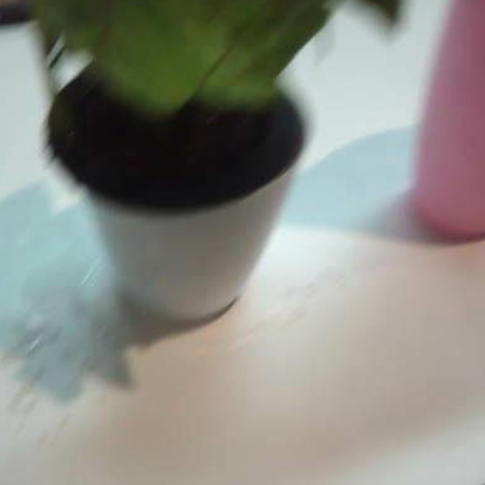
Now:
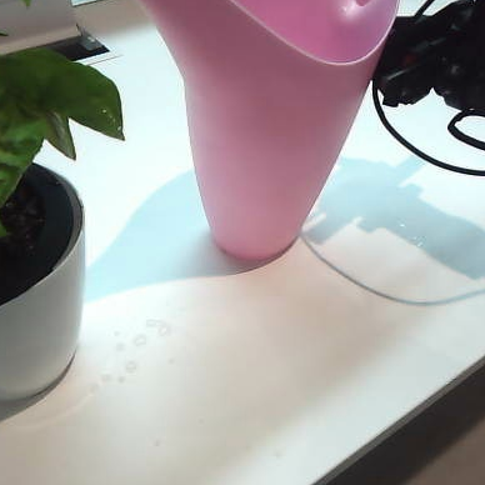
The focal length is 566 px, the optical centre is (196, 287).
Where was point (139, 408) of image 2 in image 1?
[305, 359]
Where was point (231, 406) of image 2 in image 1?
[408, 382]
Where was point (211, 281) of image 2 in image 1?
[401, 248]
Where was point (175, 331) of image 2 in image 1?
[353, 289]
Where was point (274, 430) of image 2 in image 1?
[456, 419]
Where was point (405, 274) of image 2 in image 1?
out of view
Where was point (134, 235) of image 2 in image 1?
[319, 182]
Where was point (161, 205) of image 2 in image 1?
[353, 156]
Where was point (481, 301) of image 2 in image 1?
out of view
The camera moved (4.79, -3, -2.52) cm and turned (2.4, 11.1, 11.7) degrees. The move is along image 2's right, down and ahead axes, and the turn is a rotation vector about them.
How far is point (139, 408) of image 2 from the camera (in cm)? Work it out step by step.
Same point in image 1: (305, 359)
Lens distortion: small
Corrected for the turn = (305, 359) rotated by (-2.4, -11.1, -11.7) degrees = (210, 369)
Disparity in x = 210 - 139 = 71 px
Pixels from centre = 210 - 196 = 14 px
Depth = (focal length * move right - pixels from centre * move ahead) / disparity = (566 * 4.79 - 14 * (-2.52)) / 71 = (2711.14 - (-35.28)) / 71 = 2746.42 / 71 = 38.7 cm
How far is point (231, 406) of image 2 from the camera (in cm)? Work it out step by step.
Same point in image 1: (408, 382)
Lens distortion: small
Corrected for the turn = (408, 382) rotated by (-2.4, -11.1, -11.7) degrees = (308, 369)
Disparity in x = 308 - 231 = 77 px
Pixels from centre = 308 - 196 = 112 px
Depth = (focal length * move right - pixels from centre * move ahead) / disparity = (566 * 4.79 - 112 * (-2.52)) / 77 = (2711.14 - (-282.24)) / 77 = 2993.38 / 77 = 38.9 cm
